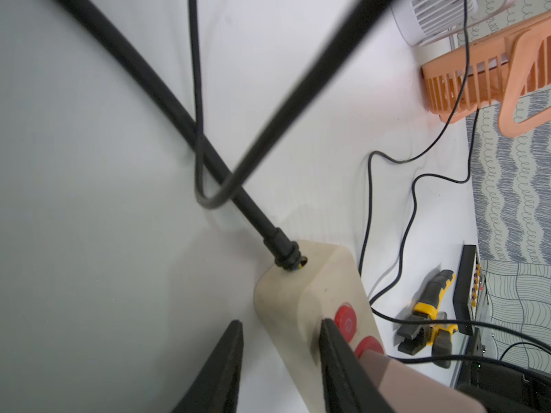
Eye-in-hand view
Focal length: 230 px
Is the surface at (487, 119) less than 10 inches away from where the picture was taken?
No

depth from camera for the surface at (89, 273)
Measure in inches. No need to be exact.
3

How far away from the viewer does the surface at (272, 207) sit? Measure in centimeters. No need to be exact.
12

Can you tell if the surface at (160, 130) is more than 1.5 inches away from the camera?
Yes

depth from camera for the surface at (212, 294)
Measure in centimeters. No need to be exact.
10

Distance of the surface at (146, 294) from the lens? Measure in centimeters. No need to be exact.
8

